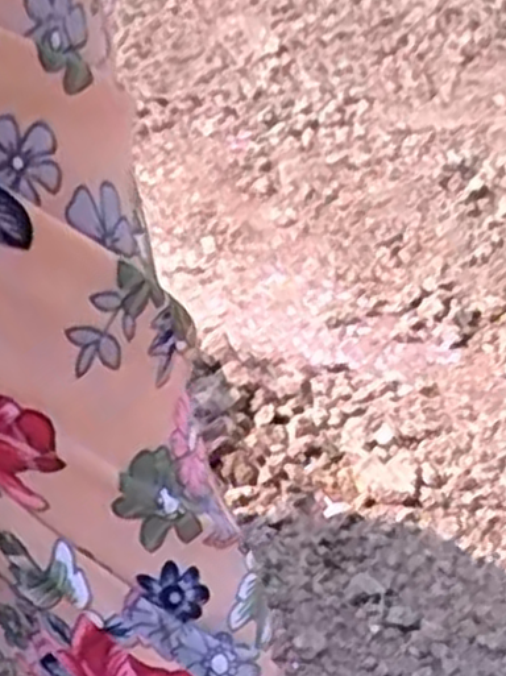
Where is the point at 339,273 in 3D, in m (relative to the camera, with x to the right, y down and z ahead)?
(0.096, -0.068, 1.094)

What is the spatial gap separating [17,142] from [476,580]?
485 mm

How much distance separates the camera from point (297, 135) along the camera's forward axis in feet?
4.145

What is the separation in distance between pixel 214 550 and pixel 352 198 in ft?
3.020

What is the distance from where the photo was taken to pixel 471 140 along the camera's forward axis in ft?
3.971

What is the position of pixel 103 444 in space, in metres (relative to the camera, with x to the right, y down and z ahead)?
(-0.033, 0.024, 0.217)

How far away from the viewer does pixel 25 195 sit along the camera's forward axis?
191 millimetres

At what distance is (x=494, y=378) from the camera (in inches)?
35.48

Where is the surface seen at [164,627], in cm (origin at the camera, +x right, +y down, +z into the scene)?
(-2.3, 7.5, 24.3)

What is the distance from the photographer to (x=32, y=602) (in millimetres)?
244

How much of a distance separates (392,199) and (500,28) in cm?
61.3

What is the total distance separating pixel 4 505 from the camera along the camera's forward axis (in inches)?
8.65

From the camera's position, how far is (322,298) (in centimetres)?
106.2

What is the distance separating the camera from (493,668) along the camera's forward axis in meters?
0.536

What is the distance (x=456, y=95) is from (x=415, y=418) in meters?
0.732

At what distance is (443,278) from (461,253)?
0.035 m

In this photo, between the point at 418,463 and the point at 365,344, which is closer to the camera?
the point at 418,463

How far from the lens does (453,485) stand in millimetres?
672

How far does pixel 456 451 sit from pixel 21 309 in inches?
22.45
